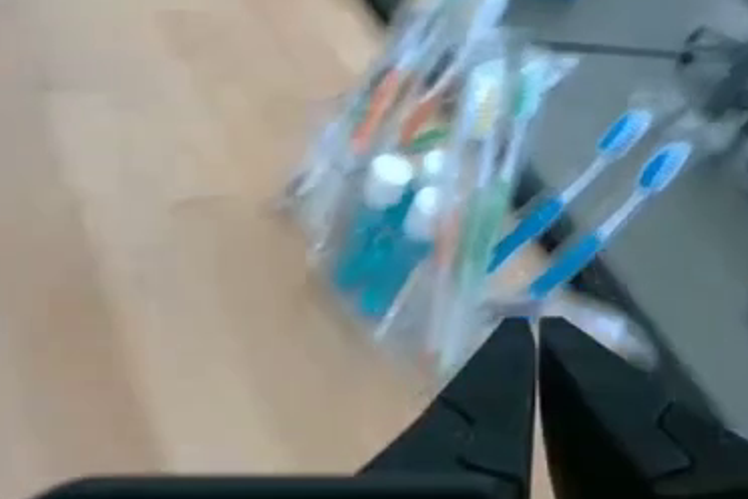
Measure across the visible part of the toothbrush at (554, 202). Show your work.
Actual size ≈ 11.8 cm
Opposite edges: (488, 269), (646, 111)
Size in pixels = √((646 - 488)² + (269 - 111)²) = 223 px
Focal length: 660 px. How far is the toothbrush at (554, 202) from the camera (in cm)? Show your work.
Distance from the camera = focal length × actual size / size in pixels = 660 × 11.8 / 223 = 34.9 cm
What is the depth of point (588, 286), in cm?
48.8
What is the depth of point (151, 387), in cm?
31.6
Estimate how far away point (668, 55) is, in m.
3.358
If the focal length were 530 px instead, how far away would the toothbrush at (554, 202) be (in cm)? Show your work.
Distance from the camera = focal length × actual size / size in pixels = 530 × 11.8 / 223 = 28.0 cm
